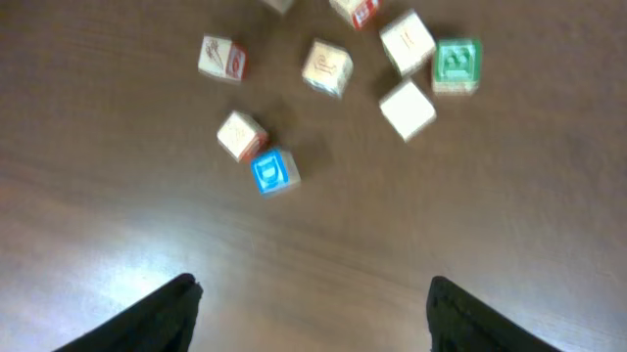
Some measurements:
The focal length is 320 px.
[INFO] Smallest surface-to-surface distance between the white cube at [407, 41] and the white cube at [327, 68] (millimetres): 27
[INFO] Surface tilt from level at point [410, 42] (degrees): 1
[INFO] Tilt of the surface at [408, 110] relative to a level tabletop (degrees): 3
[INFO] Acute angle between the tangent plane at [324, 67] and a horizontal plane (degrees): 1
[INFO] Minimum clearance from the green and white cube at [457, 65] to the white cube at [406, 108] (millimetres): 10
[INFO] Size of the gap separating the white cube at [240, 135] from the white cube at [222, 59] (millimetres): 33
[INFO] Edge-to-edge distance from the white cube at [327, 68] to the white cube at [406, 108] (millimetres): 37
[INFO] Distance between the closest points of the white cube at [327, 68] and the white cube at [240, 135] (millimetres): 57
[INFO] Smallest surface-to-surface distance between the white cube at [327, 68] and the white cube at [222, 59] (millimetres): 70
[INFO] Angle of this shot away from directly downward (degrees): 17
